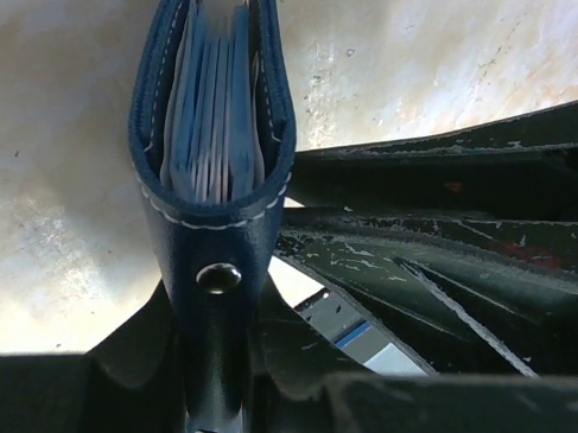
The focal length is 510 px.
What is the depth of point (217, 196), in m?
0.073
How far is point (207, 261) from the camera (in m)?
0.074
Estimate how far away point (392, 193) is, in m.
0.122
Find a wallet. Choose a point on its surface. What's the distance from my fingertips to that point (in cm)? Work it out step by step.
Where the fingertips would meet: at (219, 271), depth ≈ 14.9 cm
Wallet: at (213, 115), depth ≈ 8.3 cm
Forward = object depth - fingertip depth = 8.3 - 14.9 = -6.6 cm
Right of the fingertips ≈ -0.1 cm
Down from the fingertips ≈ -3.4 cm
Total distance = √(forward² + right² + down²) = √((-6.6)² + (-0.1)² + (-3.4)²) = 7.4 cm
